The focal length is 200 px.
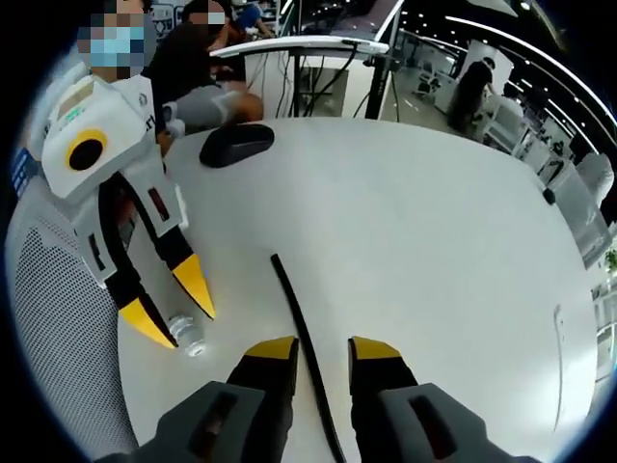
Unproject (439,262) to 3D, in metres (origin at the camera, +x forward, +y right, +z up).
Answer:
(0.174, 0.120, -0.023)

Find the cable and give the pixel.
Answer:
(294, 309)

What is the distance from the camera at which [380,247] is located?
178 millimetres

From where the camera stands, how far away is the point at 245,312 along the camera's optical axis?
0.139 metres

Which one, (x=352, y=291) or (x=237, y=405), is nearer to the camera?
(x=237, y=405)

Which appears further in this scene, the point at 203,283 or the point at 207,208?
the point at 207,208

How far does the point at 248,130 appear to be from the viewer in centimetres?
22.1

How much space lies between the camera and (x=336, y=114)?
1701mm

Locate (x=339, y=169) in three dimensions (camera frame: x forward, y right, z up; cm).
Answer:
(23.1, 2.7, 8.3)

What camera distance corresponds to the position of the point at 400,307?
0.492 feet

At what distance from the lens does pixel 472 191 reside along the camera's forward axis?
247mm

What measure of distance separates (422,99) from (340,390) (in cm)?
447.7

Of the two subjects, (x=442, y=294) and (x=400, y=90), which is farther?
(x=400, y=90)

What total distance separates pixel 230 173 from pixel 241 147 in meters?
0.033

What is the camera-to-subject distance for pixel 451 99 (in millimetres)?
2186

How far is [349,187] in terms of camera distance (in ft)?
0.706

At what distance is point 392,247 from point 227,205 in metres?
0.166

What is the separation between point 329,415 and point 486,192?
38.1 centimetres
